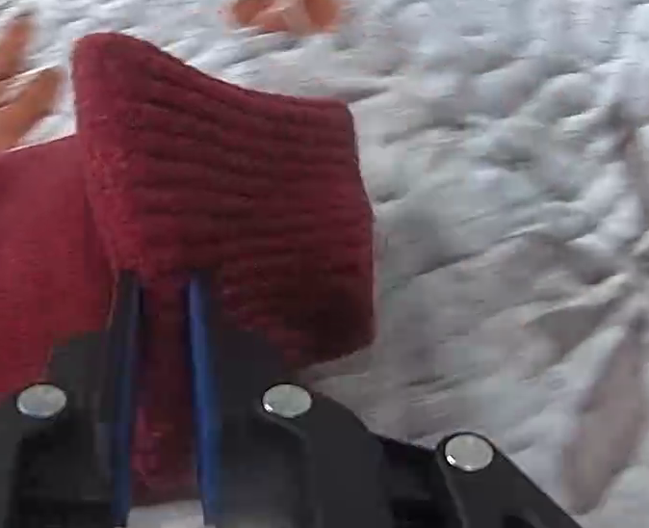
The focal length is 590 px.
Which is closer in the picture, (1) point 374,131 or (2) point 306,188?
(2) point 306,188

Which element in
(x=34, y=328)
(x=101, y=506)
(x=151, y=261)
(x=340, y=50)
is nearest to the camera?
(x=101, y=506)

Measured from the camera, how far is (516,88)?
19.0 centimetres

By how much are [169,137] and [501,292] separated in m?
0.114

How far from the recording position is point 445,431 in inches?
6.82

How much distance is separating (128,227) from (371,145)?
106mm

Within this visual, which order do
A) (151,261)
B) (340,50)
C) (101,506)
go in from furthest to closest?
(340,50)
(151,261)
(101,506)

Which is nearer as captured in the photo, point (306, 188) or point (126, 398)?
point (126, 398)

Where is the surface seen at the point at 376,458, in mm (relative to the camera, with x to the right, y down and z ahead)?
(8, 25, 74)

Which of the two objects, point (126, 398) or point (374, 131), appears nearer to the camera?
point (126, 398)

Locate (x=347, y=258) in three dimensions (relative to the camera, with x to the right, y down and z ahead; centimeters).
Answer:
(0.6, -0.1, 15.0)

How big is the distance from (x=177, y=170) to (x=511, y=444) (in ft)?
0.415

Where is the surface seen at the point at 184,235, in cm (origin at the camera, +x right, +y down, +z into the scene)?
(-2.9, -0.6, 11.9)

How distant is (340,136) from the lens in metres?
0.155

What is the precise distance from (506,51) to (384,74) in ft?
0.148

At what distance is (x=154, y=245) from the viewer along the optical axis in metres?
0.113

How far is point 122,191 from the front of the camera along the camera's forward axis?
110 millimetres

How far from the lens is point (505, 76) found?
7.51 inches

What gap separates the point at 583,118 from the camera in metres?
0.185

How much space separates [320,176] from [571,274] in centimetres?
9.0

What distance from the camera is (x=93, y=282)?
0.568 ft

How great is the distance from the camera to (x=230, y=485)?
73 millimetres

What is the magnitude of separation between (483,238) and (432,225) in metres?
0.017
